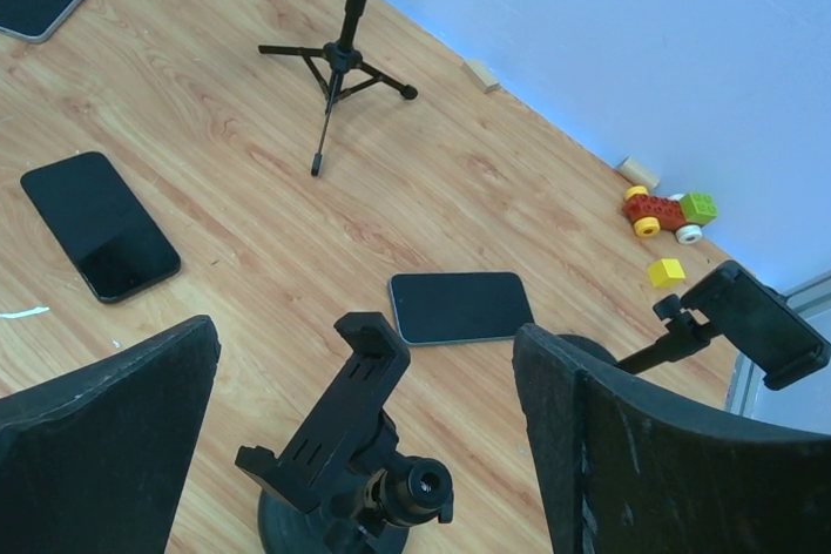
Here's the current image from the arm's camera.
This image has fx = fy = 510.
Relative to the end effector, the small white scrap @ (x=38, y=310) falls on the left.
The distance from the fingertips to the phone @ (x=113, y=242) is 35.1 centimetres.
Looking down the gripper's axis, the fingertips are behind the tripod @ (x=345, y=60) by 41.1 centimetres.
Lining my fingers up with the tripod @ (x=345, y=60) takes a sideways move of 3.4 centimetres to the left.
The remaining forward travel before the fingers are even with the small white scrap @ (x=38, y=310) is 13.8 centimetres.
